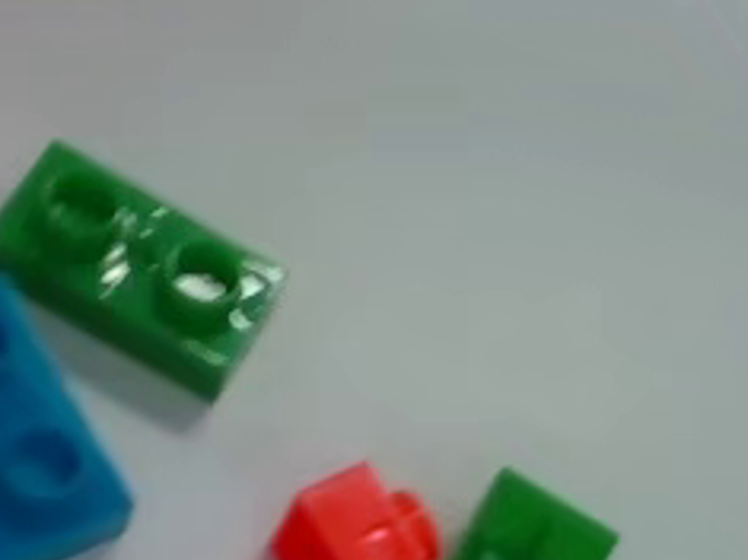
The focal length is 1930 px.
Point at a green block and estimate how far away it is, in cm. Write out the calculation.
Location: (97, 249)
Endpoints: (9, 199), (252, 338)
Size in pixels = sqrt((252 - 9)^2 + (338 - 199)^2) = 280 px
Actual size ≈ 3.1 cm
Depth = focal length * actual size / size in pixels = 1930 * 3.1 / 280 = 21.4 cm
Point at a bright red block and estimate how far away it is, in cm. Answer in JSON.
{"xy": [358, 545], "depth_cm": 20.8}
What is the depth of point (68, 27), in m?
0.238
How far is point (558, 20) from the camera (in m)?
0.261
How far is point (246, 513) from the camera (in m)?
0.221
